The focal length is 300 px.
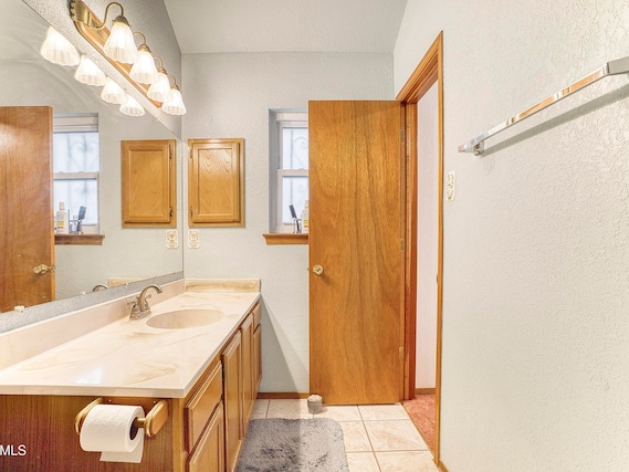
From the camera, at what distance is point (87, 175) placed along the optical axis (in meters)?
1.20

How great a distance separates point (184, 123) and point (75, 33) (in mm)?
938

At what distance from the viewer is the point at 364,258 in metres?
2.09

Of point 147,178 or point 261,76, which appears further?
point 261,76

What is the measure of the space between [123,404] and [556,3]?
5.11 feet

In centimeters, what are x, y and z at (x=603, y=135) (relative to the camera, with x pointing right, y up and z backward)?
(64, 23, -69)

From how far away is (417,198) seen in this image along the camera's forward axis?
218cm

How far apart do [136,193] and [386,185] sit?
5.12 feet

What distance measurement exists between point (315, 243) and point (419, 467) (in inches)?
53.6

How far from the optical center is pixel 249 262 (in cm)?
219

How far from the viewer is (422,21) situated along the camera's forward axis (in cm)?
169

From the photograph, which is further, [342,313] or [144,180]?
[342,313]

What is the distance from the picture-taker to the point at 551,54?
826 mm

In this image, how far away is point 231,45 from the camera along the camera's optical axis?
213cm

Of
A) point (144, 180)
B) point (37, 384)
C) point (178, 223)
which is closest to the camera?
point (37, 384)

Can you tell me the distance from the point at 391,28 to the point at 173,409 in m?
2.48

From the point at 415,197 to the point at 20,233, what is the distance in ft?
6.80

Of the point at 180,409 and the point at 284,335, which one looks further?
the point at 284,335

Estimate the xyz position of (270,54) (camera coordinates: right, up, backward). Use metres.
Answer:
(-0.33, 1.34, -2.18)

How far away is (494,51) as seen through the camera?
1.06 meters

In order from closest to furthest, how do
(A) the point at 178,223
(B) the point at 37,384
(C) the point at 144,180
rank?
(B) the point at 37,384
(C) the point at 144,180
(A) the point at 178,223

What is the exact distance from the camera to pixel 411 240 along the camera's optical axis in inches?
83.9

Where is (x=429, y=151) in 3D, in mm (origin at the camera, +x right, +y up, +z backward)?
(871, 640, -2303)
